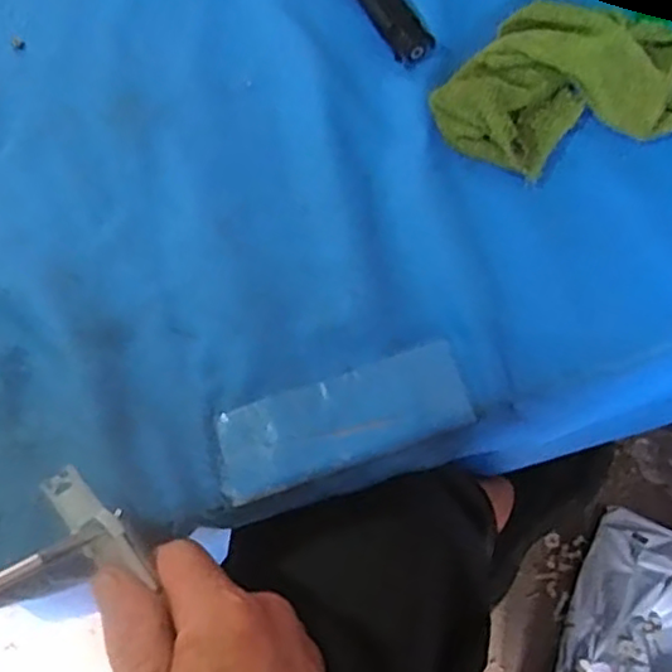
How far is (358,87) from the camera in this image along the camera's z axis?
40.4cm

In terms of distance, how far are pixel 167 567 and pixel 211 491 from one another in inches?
1.45

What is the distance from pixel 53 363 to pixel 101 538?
9.0 centimetres

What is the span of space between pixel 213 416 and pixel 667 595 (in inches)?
28.87

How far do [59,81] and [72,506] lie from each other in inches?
9.43

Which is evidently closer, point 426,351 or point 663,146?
point 426,351

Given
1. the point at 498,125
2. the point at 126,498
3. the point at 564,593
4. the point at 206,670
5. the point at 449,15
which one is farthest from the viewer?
the point at 564,593

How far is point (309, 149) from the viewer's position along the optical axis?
39.2 cm

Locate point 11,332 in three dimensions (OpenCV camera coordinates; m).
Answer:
(-0.153, -0.002, 0.367)

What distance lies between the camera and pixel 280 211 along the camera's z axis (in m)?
0.381

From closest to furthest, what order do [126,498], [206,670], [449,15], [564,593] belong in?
[206,670] → [126,498] → [449,15] → [564,593]

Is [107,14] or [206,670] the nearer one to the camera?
[206,670]

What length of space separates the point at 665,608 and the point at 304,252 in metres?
0.727

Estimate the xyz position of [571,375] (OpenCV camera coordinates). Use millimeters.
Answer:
(109, 18, 353)

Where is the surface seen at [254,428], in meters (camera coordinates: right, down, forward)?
(-0.037, 0.041, 0.346)

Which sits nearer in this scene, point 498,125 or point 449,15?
point 498,125

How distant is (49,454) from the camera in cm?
34.8

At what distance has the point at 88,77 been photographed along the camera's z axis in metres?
0.424

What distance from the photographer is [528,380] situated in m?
0.346

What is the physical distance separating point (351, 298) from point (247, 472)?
9.3 centimetres

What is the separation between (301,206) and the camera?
0.380 meters

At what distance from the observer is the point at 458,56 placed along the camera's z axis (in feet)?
1.329

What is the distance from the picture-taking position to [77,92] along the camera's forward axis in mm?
421
